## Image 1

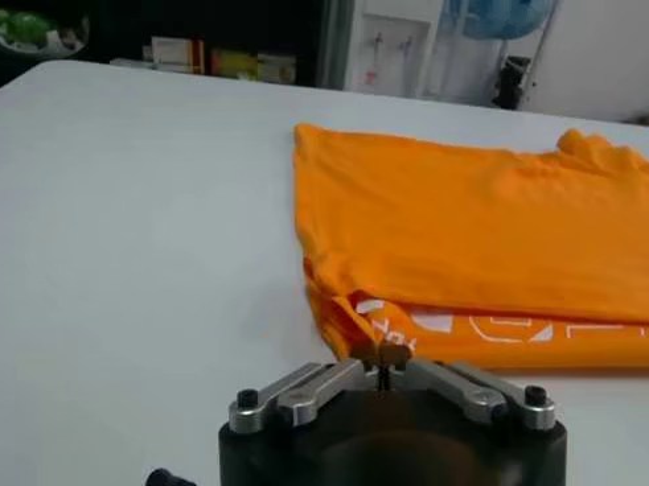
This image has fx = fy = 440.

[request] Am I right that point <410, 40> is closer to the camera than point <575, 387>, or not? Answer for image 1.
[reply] No
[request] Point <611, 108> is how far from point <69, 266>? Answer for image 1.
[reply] 2.43 metres
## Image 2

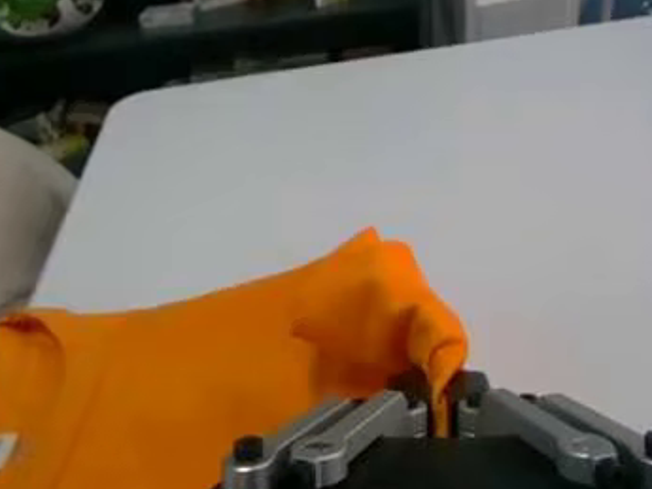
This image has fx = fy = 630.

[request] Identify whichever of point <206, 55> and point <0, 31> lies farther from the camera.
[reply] Point <206, 55>
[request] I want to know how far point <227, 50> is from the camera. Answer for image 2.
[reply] 1.83 metres
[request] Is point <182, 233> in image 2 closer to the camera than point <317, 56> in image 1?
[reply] Yes
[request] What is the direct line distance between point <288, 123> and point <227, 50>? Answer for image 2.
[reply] 1.43 metres
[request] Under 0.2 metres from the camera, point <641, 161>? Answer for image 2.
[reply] No
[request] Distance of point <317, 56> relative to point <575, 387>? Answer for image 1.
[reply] 1.69 metres
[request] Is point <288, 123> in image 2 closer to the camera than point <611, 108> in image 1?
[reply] Yes
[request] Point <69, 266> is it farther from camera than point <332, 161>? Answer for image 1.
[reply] No
